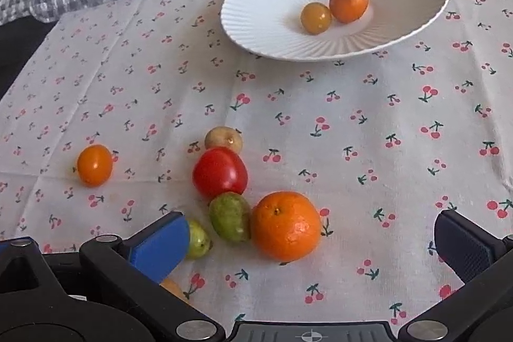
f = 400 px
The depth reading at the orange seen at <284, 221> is 21 centimetres.
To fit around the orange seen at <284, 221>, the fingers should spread 4 centimetres.
